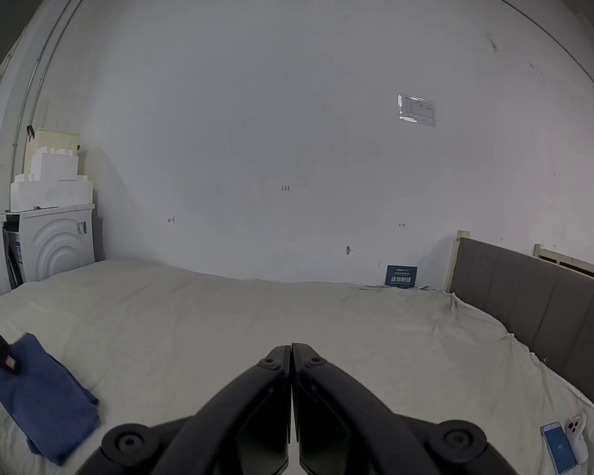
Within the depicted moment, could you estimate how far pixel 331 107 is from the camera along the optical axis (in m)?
1.06

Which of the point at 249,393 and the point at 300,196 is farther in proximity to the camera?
the point at 300,196

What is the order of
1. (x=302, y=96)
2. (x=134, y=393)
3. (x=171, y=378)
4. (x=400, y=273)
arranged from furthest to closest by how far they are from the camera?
(x=400, y=273), (x=302, y=96), (x=171, y=378), (x=134, y=393)

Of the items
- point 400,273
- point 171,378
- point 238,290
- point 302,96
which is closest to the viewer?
point 171,378

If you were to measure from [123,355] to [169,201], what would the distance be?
952 mm

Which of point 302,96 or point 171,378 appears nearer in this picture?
point 171,378

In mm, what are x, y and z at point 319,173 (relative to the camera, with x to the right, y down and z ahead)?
(113, -316, 1112)

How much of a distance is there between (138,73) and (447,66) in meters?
1.97

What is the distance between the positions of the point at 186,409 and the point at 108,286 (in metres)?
0.75

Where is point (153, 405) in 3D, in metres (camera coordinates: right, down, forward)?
(-0.280, 0.324, 0.312)

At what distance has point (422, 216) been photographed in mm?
1107

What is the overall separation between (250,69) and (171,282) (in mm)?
1181

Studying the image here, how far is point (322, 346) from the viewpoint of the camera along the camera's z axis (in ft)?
1.95

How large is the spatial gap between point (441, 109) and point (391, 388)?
135.4 cm

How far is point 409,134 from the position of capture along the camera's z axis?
105.0cm

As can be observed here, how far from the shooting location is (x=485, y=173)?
103.7 cm

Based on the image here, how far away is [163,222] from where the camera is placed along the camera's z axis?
1.20m

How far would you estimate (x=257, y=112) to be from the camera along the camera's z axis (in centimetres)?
108.2

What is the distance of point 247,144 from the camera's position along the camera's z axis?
110.9 centimetres

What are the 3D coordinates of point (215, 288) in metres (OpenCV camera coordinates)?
(-0.359, 0.224, 0.960)

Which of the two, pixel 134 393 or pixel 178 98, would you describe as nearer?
pixel 134 393

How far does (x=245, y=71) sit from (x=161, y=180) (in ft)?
2.54

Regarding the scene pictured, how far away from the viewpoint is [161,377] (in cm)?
39.2
